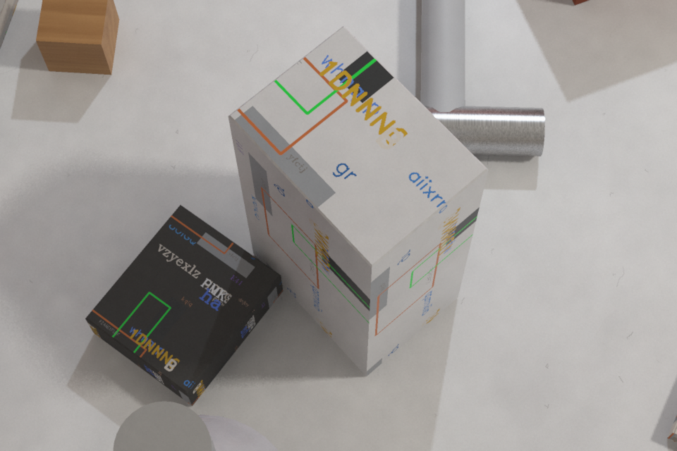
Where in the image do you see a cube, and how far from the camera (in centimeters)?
(78, 35), 77.6 centimeters

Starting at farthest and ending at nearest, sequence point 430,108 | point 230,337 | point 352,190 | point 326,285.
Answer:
1. point 430,108
2. point 230,337
3. point 326,285
4. point 352,190

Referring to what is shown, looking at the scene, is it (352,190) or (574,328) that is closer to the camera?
(352,190)

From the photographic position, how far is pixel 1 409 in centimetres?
73.7

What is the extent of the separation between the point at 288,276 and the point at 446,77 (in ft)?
0.480

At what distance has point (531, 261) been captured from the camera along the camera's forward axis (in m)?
0.765

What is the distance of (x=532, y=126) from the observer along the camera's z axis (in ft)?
2.511

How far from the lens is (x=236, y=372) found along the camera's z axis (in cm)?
74.4

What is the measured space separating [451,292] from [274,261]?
9.5cm

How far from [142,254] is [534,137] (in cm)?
22.2

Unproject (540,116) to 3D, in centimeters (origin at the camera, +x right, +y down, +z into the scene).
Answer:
(11.1, -6.0, 76.7)

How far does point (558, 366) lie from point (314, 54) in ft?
0.776

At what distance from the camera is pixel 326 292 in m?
0.680

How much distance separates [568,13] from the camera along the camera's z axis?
32.30 inches

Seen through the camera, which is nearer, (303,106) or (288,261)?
(303,106)

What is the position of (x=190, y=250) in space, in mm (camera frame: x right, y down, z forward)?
(-78, 13, 738)

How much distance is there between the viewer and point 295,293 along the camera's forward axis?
74.5cm

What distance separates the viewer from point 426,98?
77.8 centimetres
